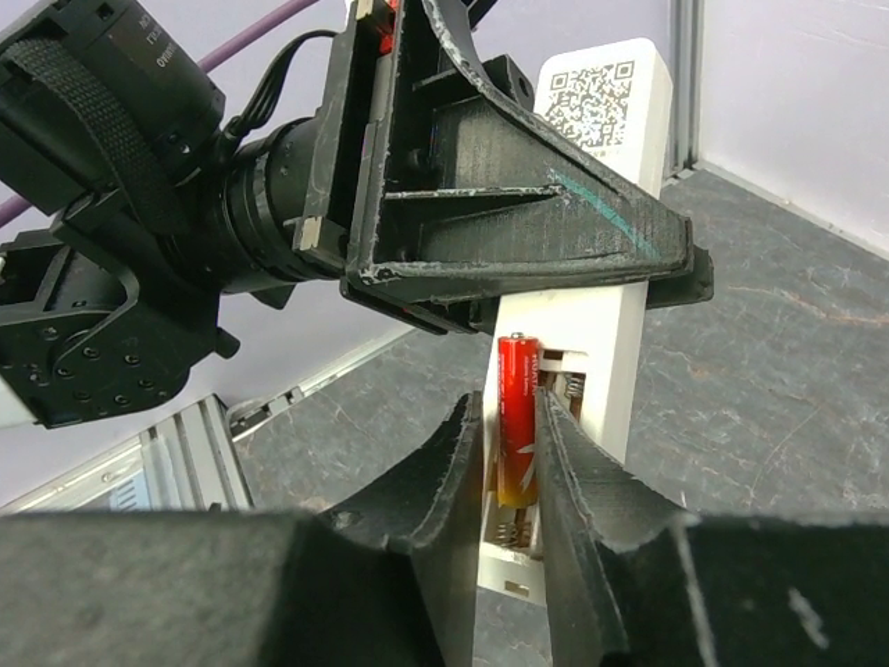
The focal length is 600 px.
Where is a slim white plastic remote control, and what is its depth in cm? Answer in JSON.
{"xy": [613, 348], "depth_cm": 14.6}
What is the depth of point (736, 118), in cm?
79.1
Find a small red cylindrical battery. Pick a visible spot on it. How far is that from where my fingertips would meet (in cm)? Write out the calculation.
Where the fingertips would meet: at (509, 404), depth ≈ 14.9 cm
Small red cylindrical battery: at (517, 431), depth ≈ 14.8 cm
Forward = object depth - fingertip depth = 14.8 - 14.9 = -0.1 cm
Right of the fingertips ≈ 0.2 cm
Down from the fingertips ≈ 0.7 cm
Total distance = √(forward² + right² + down²) = √((-0.1)² + 0.2² + 0.7²) = 0.7 cm
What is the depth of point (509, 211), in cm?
16.0
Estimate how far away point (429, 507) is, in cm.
7.9
